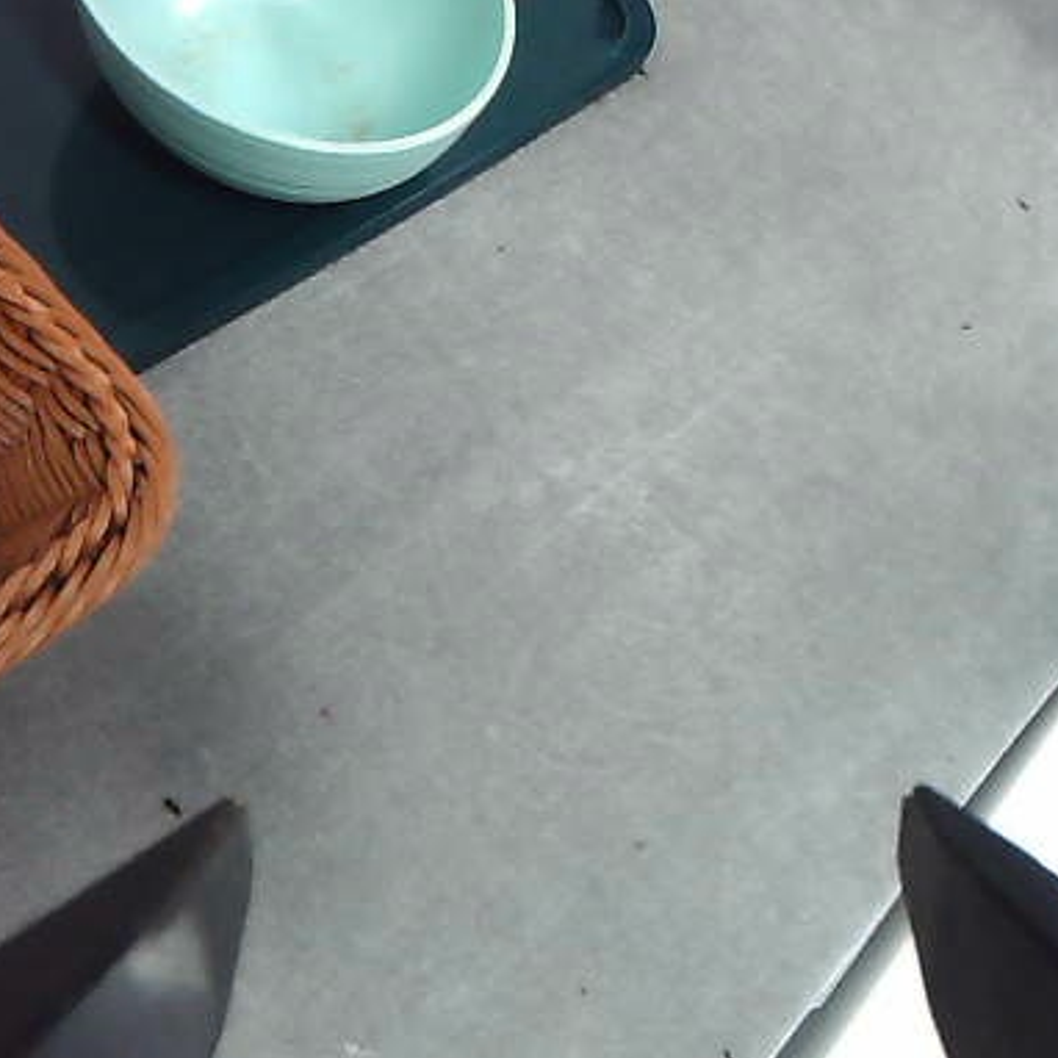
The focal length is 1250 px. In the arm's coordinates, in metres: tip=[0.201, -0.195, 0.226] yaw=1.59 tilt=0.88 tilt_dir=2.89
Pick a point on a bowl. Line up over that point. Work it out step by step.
Bowl: at (303, 20)
Going straight down, the gripper lands at: (317, 1041)
Offset right in the picture ≈ -0.035 m
Offset up in the picture ≈ 0.296 m
Picture right, in the arm's axes = (cos(yaw), sin(yaw)) = (cos(1.59), sin(1.59)) = (-0.019, 1.000)
Picture up, in the arm's axes = (-sin(yaw), cos(yaw)) = (-1.000, -0.019)
Move = offset right * picture right + offset up * picture up = -0.035 * (-0.019, 1.000) + 0.296 * (-1.000, -0.019) = (-0.295, -0.041) m
Goal = tip + move = (0.201, -0.195) + (-0.295, -0.041) = (-0.094, -0.236) m
Distance to move = sqrt((-0.295)^2 + (-0.041)^2) = 0.298 m
Lined up before the move (within 0.02 m)? 0.298 >= 0.02, so no
